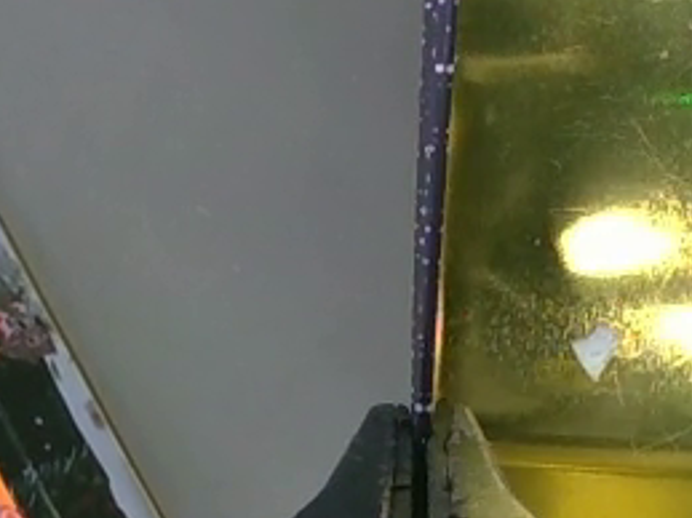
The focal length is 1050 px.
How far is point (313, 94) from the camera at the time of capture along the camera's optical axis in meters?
0.348

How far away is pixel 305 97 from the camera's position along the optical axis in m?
0.349

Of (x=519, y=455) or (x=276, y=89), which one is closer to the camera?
(x=519, y=455)

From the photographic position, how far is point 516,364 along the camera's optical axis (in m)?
0.197

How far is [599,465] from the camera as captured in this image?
0.200 meters

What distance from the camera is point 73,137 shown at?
39.6 centimetres

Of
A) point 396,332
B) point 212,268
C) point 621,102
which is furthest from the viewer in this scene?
point 212,268

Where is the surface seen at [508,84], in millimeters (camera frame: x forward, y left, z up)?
(184, -29, 31)

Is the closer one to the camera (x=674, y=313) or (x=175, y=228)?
(x=674, y=313)

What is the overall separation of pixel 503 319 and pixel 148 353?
0.740 ft

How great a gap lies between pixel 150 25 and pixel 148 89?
0.87 inches

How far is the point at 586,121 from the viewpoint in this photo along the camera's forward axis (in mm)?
185

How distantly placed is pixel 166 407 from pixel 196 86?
0.119 metres

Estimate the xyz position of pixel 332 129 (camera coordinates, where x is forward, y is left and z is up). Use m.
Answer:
(0.346, 0.004, 0.042)

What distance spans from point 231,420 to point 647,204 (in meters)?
0.227

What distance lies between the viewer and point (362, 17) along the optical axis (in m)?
0.336

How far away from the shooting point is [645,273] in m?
0.191

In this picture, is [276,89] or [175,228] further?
[175,228]

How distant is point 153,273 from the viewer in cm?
38.8

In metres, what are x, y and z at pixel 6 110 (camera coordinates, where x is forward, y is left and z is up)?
(0.409, 0.129, 0.056)

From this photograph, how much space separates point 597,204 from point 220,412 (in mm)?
225

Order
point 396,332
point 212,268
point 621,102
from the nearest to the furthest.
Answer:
1. point 621,102
2. point 396,332
3. point 212,268

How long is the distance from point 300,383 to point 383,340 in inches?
1.45
